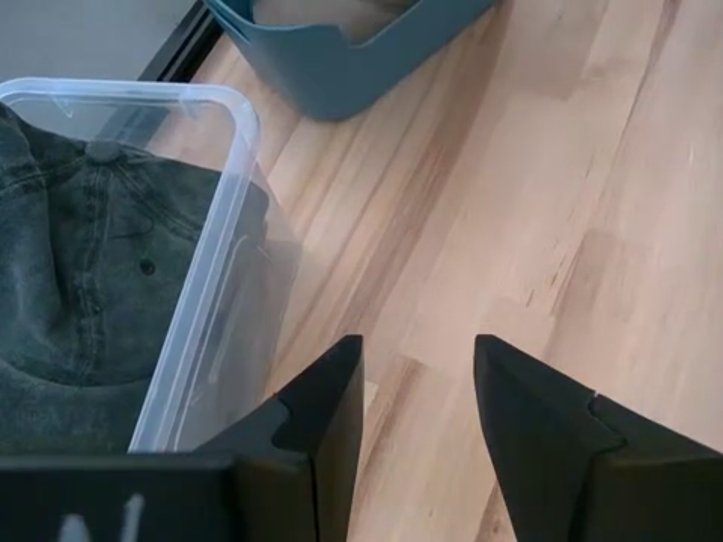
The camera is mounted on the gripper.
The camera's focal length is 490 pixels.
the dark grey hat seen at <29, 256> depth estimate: 23 centimetres
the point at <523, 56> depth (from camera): 41 centimetres
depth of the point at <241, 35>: 36 centimetres
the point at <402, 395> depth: 33 centimetres
